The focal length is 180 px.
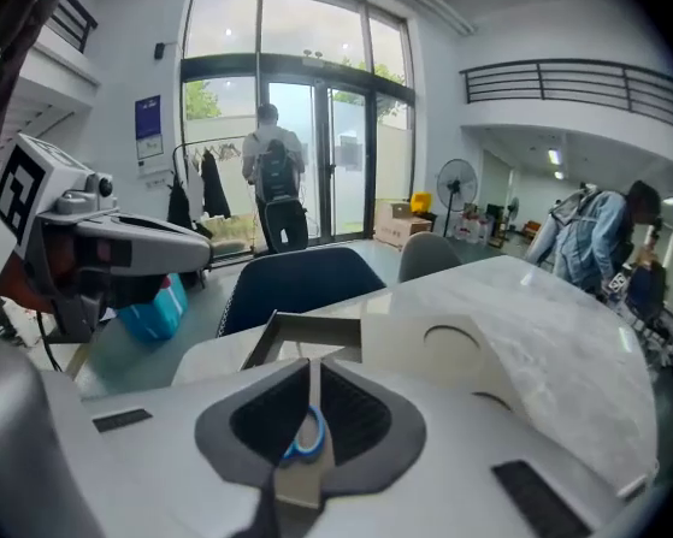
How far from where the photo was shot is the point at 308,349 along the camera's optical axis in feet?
0.825

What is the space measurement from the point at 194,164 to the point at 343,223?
6.803 feet

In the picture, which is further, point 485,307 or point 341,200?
point 341,200

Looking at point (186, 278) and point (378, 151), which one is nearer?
point (186, 278)

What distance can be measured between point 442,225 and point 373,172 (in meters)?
1.612

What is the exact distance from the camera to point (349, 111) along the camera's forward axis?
6.779 ft

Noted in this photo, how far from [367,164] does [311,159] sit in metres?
0.888

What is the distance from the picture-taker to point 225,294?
153.5 cm

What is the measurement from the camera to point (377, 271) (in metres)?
2.036

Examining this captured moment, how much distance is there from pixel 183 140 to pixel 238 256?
1.563 metres

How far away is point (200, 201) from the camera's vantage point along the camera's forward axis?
1331mm

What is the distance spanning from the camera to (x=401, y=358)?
190 millimetres

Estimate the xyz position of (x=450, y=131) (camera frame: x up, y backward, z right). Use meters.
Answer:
(2.454, -2.543, 2.108)

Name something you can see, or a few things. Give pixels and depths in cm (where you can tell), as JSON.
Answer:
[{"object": "box", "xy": [307, 329], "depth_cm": 27.2}, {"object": "scissors", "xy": [307, 433]}]

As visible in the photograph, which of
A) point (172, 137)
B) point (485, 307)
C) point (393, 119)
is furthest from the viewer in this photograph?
point (393, 119)

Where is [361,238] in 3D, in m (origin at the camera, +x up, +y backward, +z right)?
(0.499, -2.980, 0.423)

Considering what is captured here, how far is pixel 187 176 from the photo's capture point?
1.403 meters

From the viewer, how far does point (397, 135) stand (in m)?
2.535
